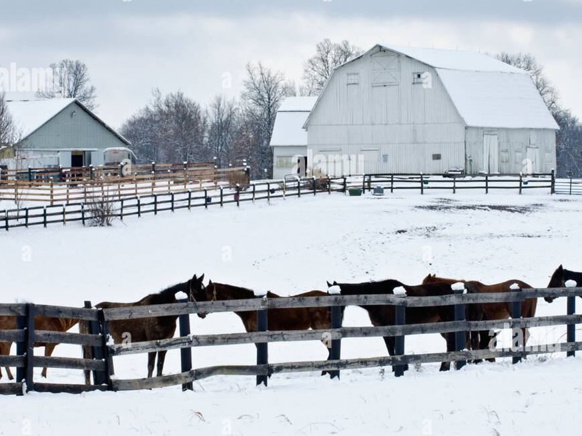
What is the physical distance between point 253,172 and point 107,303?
67803 millimetres

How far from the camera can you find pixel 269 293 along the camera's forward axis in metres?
10.6

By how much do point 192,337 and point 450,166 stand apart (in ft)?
122

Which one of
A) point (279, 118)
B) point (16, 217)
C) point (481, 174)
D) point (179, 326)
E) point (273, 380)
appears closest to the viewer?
point (179, 326)

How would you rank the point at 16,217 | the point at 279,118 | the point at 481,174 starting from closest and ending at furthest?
the point at 16,217 → the point at 481,174 → the point at 279,118

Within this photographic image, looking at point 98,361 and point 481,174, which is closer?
point 98,361

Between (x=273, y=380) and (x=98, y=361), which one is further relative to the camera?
(x=273, y=380)

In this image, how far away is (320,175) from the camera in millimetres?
45134

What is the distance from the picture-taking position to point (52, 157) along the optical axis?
188 ft

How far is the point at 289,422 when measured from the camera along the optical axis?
23.4 ft

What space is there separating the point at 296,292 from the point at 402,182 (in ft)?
72.0

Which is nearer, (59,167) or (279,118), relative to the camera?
(59,167)

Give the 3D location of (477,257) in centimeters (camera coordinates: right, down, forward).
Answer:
(626, 134, 2454)

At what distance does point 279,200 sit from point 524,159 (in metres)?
18.1

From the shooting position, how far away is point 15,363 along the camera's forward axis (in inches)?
333

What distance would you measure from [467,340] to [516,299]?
145cm

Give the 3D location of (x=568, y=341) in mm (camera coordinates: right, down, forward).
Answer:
(4131, 1832, 10827)

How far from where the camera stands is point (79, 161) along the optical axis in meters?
59.7

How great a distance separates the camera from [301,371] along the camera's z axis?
932 cm

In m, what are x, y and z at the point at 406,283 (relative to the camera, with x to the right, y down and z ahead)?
(3.40, 1.94, 21.70)

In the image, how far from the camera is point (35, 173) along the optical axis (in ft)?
171

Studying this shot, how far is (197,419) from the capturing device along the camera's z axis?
7.29m

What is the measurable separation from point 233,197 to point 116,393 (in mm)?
28121
